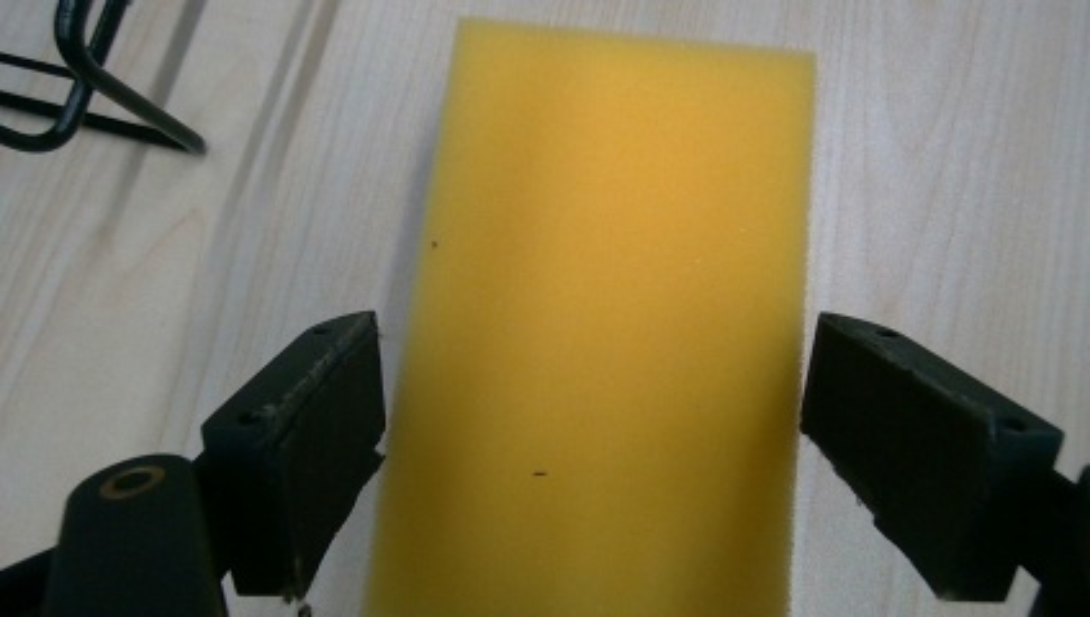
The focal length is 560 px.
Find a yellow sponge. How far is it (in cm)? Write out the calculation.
Position in the image: (592, 464)
Endpoints: (413, 317), (798, 349)
Apparent size = √((798 - 413)² + (349 - 317)²) = 386 px
Real size ≈ 6.6 cm
Distance from the camera = focal length · real size / apparent size = 560 · 6.6 / 386 = 9.6 cm
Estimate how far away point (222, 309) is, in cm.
13.0
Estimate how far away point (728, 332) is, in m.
0.095
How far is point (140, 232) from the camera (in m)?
0.134
